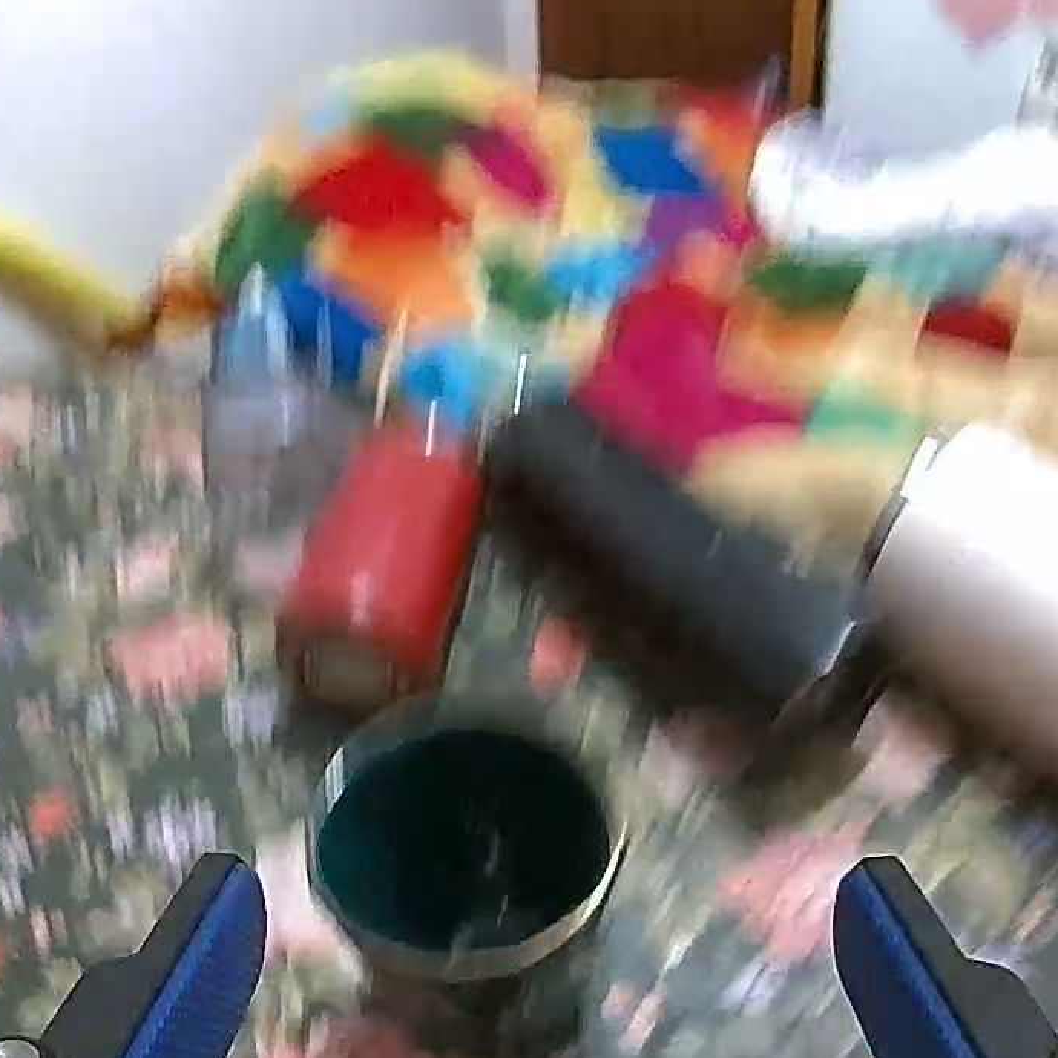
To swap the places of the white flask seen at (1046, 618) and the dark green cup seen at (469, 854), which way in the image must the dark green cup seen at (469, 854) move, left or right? right
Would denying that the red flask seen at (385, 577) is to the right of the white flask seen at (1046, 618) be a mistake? no
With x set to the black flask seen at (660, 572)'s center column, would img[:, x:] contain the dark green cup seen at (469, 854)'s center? no
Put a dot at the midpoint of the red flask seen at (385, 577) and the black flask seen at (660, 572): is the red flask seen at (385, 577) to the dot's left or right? left
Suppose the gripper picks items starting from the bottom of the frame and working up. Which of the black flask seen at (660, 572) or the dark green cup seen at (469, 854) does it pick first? the dark green cup
